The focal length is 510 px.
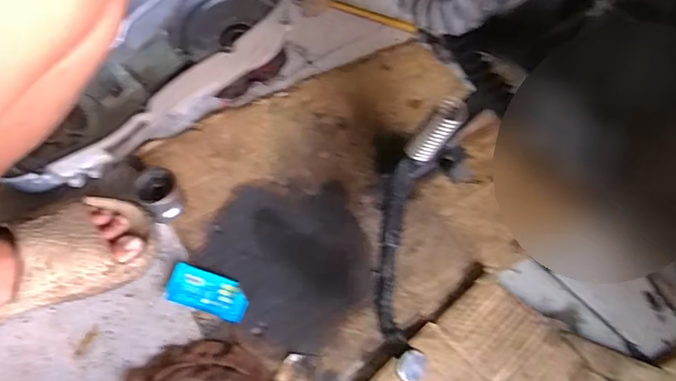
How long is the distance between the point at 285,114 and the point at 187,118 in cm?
13.5

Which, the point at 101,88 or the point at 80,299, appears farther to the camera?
the point at 101,88

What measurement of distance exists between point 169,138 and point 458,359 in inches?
18.09

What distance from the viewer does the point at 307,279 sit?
584 millimetres

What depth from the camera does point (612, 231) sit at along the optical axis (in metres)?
0.65

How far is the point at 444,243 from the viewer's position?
0.62 metres

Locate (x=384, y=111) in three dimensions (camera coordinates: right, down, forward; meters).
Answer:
(0.068, -0.115, 0.742)

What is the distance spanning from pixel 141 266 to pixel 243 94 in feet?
0.97

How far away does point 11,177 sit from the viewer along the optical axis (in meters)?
0.56

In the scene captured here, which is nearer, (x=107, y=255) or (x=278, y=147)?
(x=107, y=255)

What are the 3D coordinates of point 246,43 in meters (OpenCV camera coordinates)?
(-0.113, -0.180, 0.631)

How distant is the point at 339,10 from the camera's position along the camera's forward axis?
862mm

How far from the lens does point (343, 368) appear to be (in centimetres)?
53.1

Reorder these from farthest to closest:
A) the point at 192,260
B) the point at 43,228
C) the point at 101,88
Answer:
the point at 101,88, the point at 192,260, the point at 43,228

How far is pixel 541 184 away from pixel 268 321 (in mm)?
402

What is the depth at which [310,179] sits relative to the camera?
0.66 metres

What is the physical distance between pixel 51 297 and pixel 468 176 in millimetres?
511

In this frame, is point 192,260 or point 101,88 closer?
point 192,260

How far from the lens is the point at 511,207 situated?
0.66 meters

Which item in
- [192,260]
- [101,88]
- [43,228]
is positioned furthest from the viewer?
[101,88]

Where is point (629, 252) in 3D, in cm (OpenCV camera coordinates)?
(36.0, 7.7, 63.5)

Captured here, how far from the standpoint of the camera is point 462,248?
24.45 inches

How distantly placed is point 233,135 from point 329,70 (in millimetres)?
197
